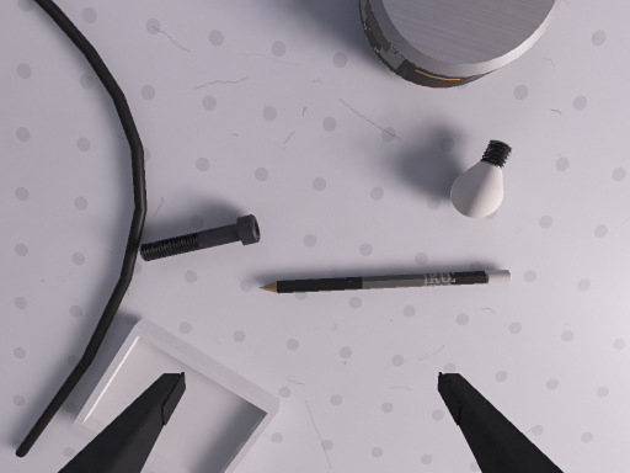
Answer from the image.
Comparing the tray seen at 203,413 and the bulb seen at 481,182, the smaller distance from the camera belongs to the bulb.
A string stretched from the tray seen at 203,413 to the bolt seen at 204,239 would measure 11.0 cm.
The distance from point 412,173 to the bulb seen at 481,182 is 3.6 cm.
Measured from the camera, the closer of point 110,51 and point 329,363 is point 110,51.
The range from the camera to the pencil seen at 390,281 is 20.9 cm.
A string stretched from the pencil seen at 390,281 to point 569,133 would measure 12.2 cm.
The estimated distance from point 110,51 to point 108,26 is 1.2 cm.
